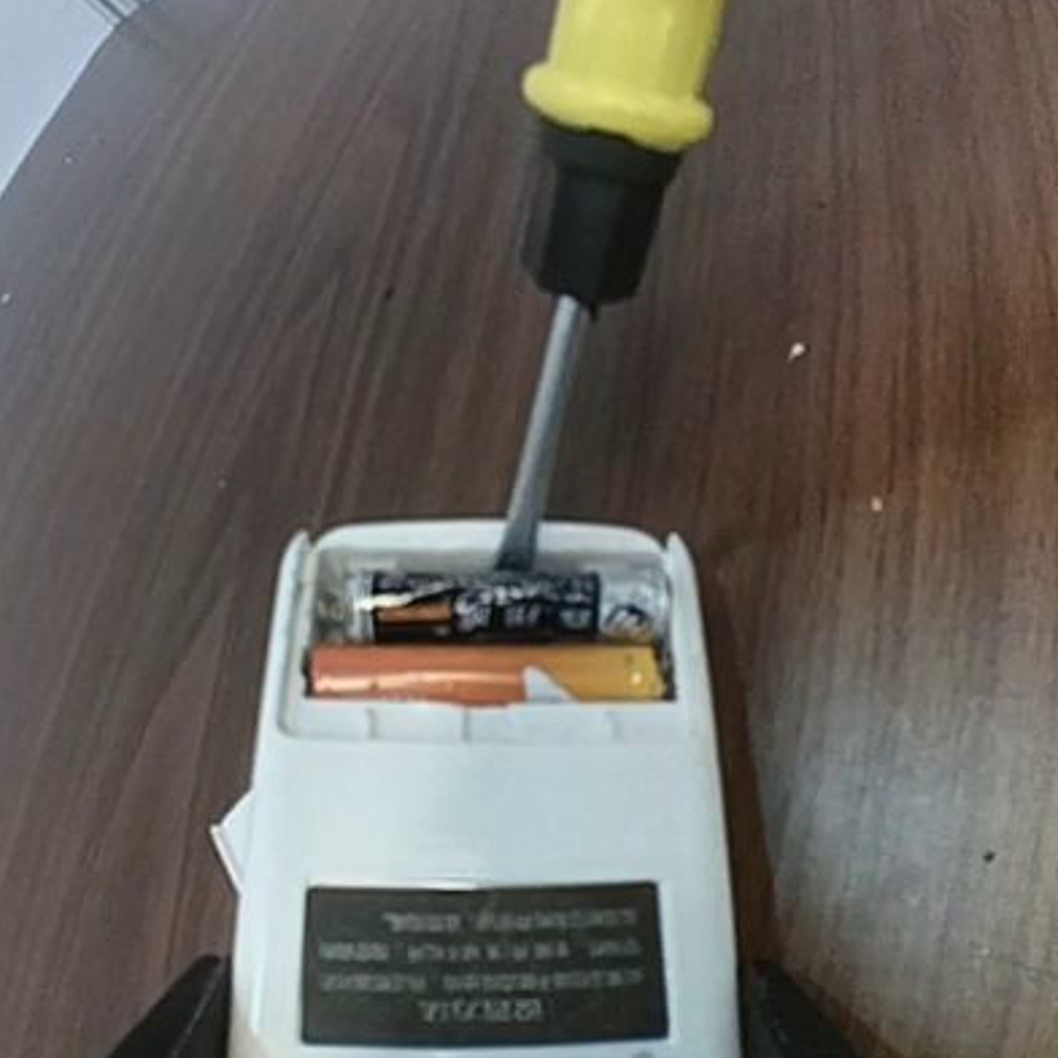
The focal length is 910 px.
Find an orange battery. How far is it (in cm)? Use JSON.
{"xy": [446, 673], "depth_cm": 10.8}
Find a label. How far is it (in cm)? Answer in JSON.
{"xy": [406, 967], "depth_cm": 8.4}
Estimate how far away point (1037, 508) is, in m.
0.101
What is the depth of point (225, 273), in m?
0.256
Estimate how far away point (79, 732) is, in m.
0.200
